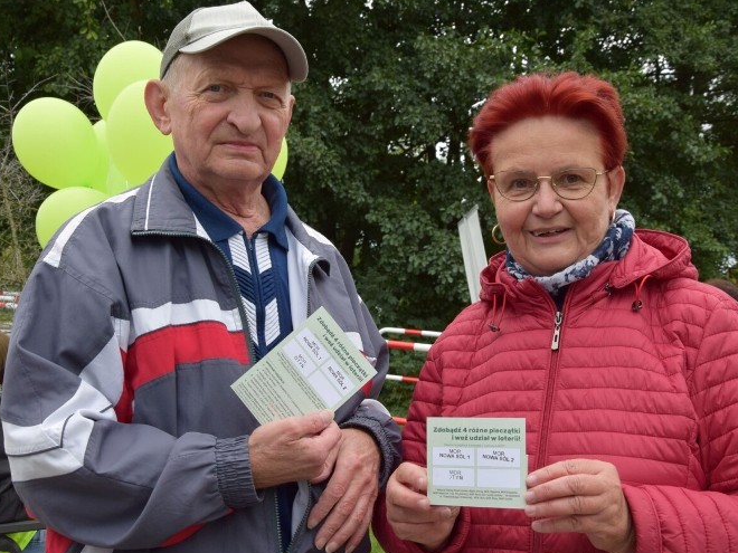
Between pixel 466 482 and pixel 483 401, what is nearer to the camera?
pixel 466 482

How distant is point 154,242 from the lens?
5.27ft

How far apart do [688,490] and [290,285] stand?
0.96 meters

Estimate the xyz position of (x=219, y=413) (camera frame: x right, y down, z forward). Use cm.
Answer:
(-31, 29, 156)

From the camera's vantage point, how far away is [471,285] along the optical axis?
3.90m

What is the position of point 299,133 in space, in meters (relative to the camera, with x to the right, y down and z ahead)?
(-0.96, -1.96, 10.17)

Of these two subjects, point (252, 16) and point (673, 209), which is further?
point (673, 209)

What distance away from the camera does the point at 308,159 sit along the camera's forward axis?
32.8ft

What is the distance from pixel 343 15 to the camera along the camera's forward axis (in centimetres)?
1103

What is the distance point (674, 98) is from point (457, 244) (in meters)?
4.21

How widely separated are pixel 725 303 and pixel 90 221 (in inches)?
52.5

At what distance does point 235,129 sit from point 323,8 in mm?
9918

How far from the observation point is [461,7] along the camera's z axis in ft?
40.4

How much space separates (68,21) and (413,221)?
5.31m

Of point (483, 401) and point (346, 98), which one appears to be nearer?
point (483, 401)

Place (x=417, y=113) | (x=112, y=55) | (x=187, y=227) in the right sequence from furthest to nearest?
(x=417, y=113)
(x=112, y=55)
(x=187, y=227)

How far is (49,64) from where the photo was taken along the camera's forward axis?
9.81 m

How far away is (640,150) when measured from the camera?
11.3 meters

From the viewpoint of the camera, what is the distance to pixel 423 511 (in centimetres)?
150

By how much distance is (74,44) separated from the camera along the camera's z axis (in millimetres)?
9535

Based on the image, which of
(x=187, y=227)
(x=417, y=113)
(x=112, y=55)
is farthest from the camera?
(x=417, y=113)

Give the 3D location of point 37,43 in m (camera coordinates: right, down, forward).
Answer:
(-5.11, -3.60, 11.41)

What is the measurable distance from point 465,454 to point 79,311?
2.58 ft
